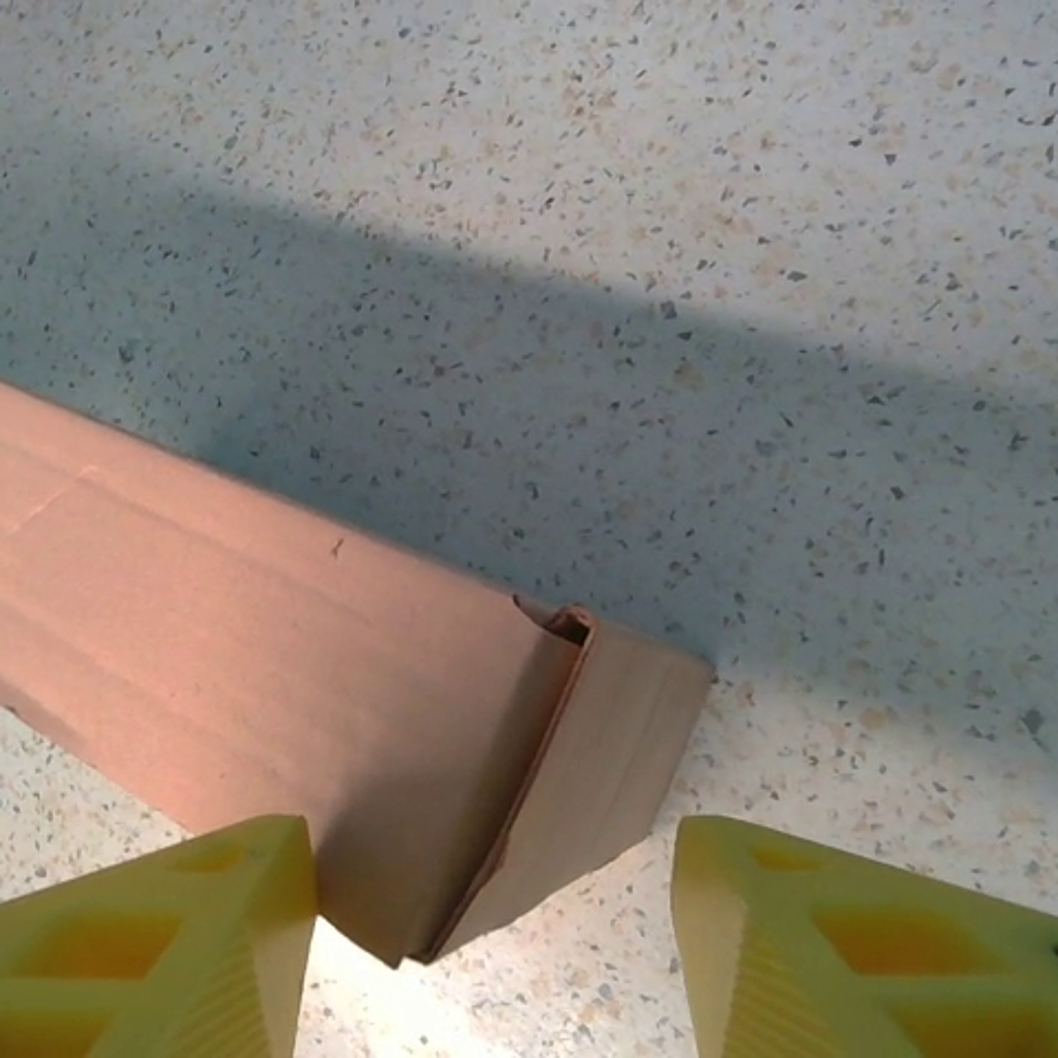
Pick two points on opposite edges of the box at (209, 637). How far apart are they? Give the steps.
Real size ≈ 4.1 cm
Edge pixels: (146, 800), (266, 494)
Apparent size = √((266 − 146)² + (800 − 494)²) = 329 px
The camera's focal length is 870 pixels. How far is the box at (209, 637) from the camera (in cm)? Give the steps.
Distance = focal length × real size / apparent size = 870 × 4.1 / 329 = 10.8 cm
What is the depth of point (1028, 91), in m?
0.176
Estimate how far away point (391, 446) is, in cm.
22.2
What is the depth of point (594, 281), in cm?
20.8
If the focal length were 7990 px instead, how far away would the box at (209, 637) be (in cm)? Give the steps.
Distance = focal length × real size / apparent size = 7990 × 4.1 / 329 = 99.6 cm
